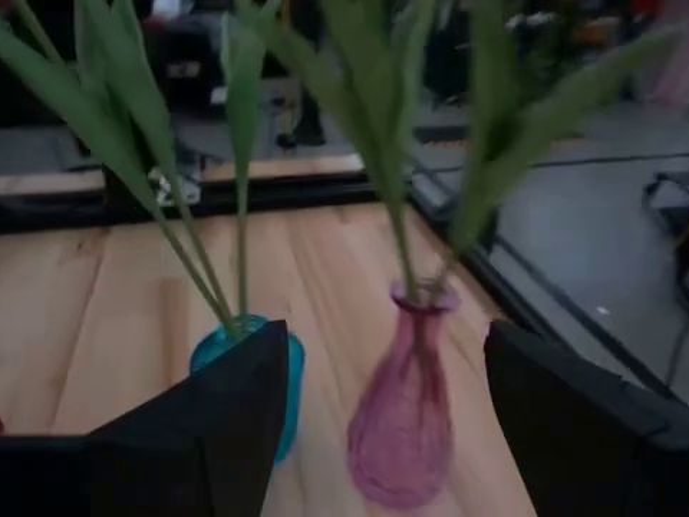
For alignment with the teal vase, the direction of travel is left.
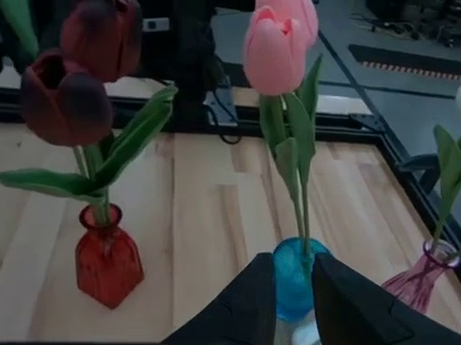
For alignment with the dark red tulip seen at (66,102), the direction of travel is left.
